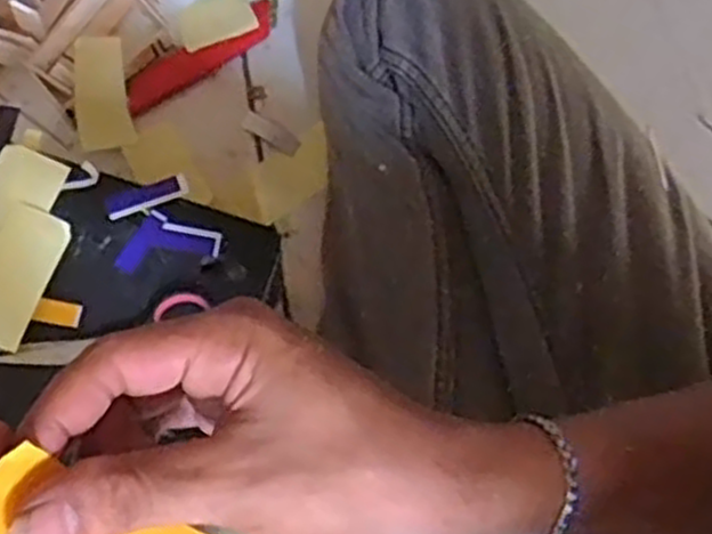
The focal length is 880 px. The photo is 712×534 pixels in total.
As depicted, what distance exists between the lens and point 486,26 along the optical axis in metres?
0.529

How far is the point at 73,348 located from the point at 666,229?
0.333 metres

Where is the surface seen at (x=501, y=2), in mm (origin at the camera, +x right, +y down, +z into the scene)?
(88, -163, 546)

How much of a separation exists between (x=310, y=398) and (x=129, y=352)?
0.056 metres

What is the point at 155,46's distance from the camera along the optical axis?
0.638 meters

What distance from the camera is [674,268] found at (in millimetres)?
511

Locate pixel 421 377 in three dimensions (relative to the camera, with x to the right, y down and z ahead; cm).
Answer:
(3.7, 6.6, 55.9)

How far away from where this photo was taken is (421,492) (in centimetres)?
27.3

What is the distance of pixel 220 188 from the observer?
63.3cm

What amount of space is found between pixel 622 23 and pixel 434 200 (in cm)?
27.7

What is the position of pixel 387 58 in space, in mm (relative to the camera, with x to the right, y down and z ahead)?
(18, -127, 538)

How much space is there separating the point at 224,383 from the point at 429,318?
0.293 meters

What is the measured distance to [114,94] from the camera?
2.023 ft

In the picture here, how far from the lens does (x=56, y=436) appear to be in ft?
0.835

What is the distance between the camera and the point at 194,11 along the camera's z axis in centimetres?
64.0

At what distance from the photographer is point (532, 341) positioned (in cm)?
54.3
